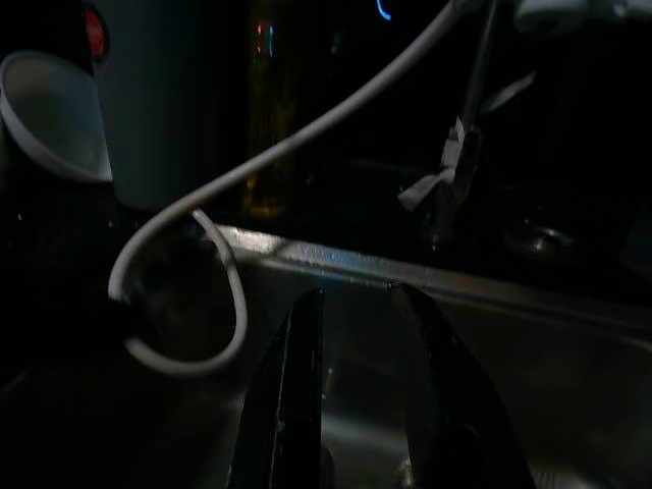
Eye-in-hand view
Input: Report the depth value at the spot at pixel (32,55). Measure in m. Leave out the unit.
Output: 0.414
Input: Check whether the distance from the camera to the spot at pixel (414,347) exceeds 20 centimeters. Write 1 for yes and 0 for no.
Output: 0
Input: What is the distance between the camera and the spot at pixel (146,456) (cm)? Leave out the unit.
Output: 38.0
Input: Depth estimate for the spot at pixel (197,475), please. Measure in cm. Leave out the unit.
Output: 39.5
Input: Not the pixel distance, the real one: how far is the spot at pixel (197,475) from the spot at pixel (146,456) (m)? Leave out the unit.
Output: 0.053
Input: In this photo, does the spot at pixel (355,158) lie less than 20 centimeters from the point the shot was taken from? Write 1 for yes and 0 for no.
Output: 0
